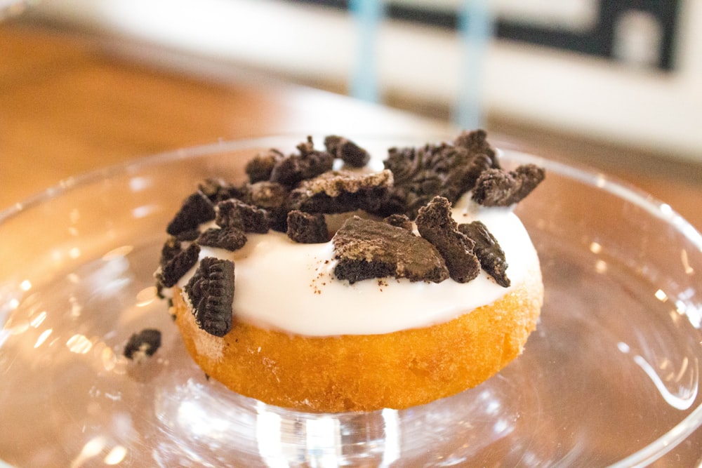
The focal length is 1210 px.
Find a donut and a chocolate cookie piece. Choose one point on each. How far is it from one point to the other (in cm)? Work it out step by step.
Donut: pixel (357, 273), depth ≈ 27.8 cm
Chocolate cookie piece: pixel (384, 252), depth ≈ 27.8 cm
Offset in the image plane ≈ 0.8 cm
Depth offset = 27.8 − 27.8 = 0.0 cm
Distance = √(offset in the image plane² + depth offset²) = √(0.8² + 0.0²) = 0.8 cm
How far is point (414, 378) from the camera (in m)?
0.29
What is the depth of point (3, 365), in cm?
31.2
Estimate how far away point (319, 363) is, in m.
0.29
